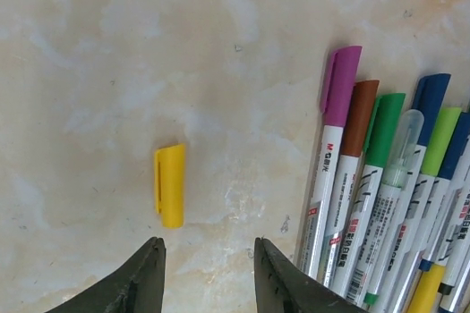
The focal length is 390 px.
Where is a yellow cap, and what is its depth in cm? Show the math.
Position in the image: (169, 156)
Edges: (169, 147), (169, 227)
Apparent span = 227 - 147 = 80 px
Actual span ≈ 4.0 cm
Distance from the camera = focal length * actual span / apparent span = 390 * 4.0 / 80 = 19.5 cm
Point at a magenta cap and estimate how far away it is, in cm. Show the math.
Position in the image: (346, 57)
Edges: (329, 124), (346, 47)
Apparent span = sqrt((346 - 329)^2 + (124 - 47)^2) = 79 px
Actual span ≈ 3.9 cm
Distance from the camera = focal length * actual span / apparent span = 390 * 3.9 / 79 = 19.3 cm
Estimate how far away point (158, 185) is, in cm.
19.3
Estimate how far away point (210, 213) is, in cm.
20.5
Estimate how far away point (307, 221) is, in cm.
21.5
